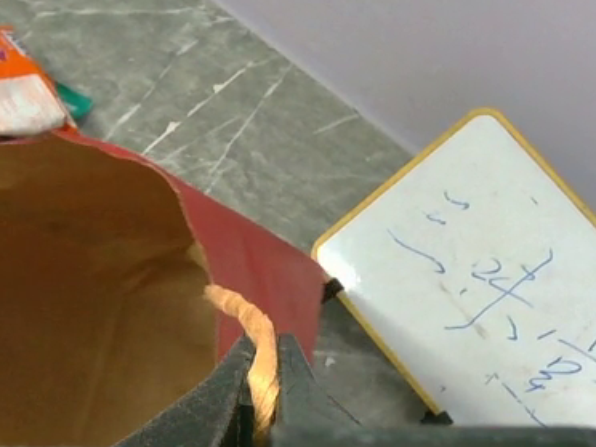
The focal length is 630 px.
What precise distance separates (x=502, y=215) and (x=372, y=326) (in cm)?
14.7

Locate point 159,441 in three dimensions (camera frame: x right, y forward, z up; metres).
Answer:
(-0.018, 0.082, -0.029)

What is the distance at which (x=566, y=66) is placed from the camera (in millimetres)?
546

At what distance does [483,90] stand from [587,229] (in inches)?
6.54

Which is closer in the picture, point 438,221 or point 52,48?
point 438,221

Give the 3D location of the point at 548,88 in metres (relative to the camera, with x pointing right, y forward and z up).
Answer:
(0.223, 0.569, 0.119)

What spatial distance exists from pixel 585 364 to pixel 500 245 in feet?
0.40

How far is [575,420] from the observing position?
0.52 meters

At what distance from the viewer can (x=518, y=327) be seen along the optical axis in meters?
0.53

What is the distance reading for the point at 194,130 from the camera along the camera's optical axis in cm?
63.1

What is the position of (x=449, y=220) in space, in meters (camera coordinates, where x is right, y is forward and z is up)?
(0.131, 0.550, 0.002)

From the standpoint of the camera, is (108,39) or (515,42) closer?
(515,42)

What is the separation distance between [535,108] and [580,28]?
8.6 centimetres

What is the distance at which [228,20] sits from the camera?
0.71 m

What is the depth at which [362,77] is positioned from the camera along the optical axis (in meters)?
0.68

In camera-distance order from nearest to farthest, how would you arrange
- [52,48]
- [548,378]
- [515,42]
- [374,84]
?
1. [548,378]
2. [515,42]
3. [52,48]
4. [374,84]

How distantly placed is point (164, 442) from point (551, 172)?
52.5 centimetres

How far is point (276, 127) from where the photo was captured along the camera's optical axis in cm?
66.1

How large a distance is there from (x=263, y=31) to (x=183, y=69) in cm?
10.9

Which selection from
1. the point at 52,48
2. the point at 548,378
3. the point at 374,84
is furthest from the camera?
the point at 374,84

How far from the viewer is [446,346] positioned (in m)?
0.54

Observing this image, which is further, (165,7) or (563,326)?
(165,7)

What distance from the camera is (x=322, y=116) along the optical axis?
27.03 inches
